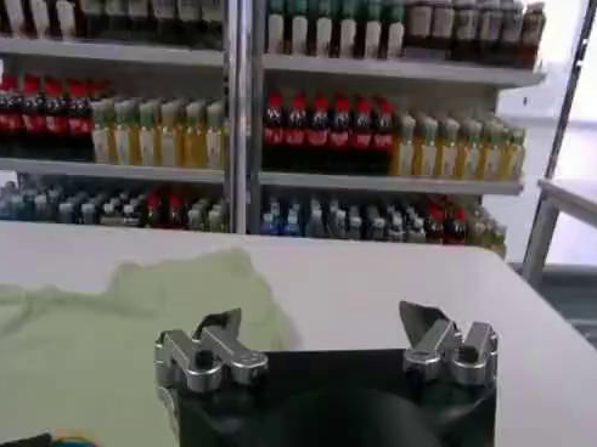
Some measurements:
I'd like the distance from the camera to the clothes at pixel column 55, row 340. Approximately 0.38 m
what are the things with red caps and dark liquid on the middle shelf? they look like bottles of cola.
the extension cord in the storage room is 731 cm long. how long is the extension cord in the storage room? the extension cord is 731 cm long.
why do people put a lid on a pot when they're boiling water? a lid keeps the heat in so the water boils faster.
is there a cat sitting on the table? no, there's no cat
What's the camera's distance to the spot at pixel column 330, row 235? Approximately 1.40 m
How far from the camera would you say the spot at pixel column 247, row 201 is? Approximately 1.33 m
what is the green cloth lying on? a white table
